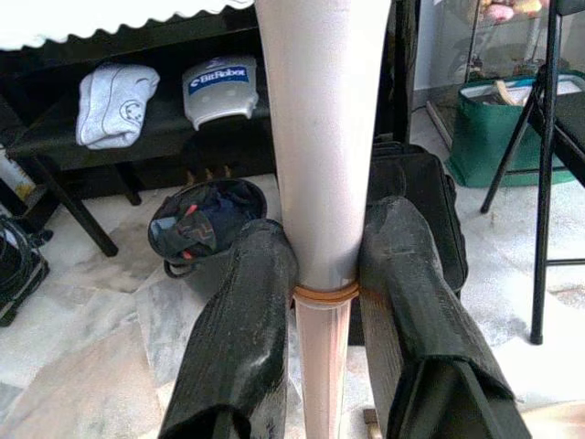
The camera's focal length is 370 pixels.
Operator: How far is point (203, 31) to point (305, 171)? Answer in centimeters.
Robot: Straight line: 87.9 cm.
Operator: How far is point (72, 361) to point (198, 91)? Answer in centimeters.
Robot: Straight line: 78.6 cm.
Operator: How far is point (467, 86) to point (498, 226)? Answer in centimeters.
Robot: Straight line: 44.1 cm.
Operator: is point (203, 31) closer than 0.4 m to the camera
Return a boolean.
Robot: False
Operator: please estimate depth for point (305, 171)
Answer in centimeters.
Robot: About 7.9 cm.
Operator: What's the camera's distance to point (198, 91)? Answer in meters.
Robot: It's roughly 0.895 m from the lens.
